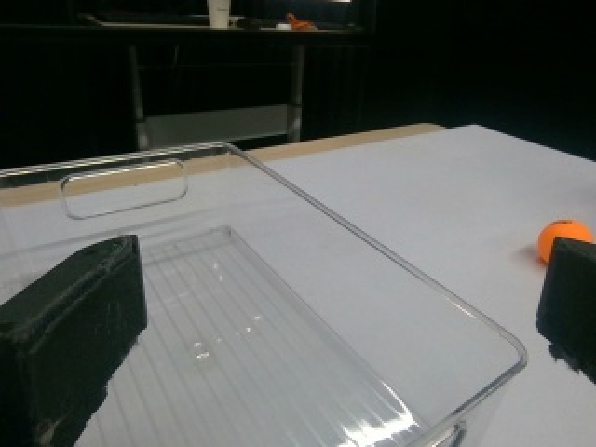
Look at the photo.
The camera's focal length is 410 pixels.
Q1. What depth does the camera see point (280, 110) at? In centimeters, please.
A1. Its depth is about 205.2 centimeters.

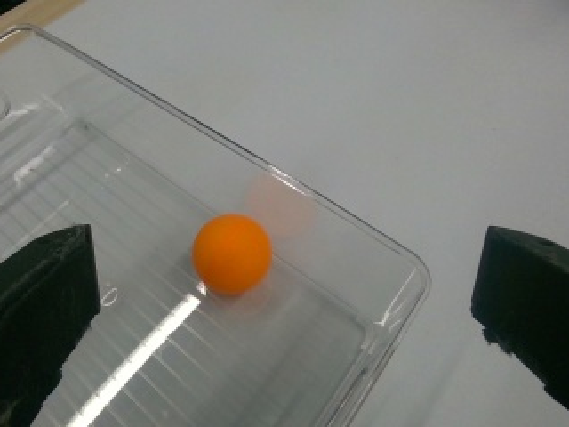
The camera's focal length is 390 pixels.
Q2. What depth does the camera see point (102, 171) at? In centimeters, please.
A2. Its depth is about 25.4 centimeters.

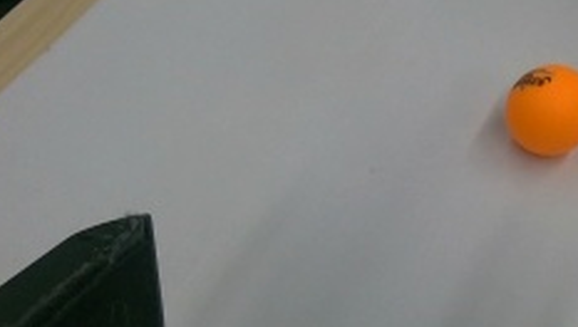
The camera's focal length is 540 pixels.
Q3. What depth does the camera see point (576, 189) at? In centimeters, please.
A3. Its depth is about 22.9 centimeters.

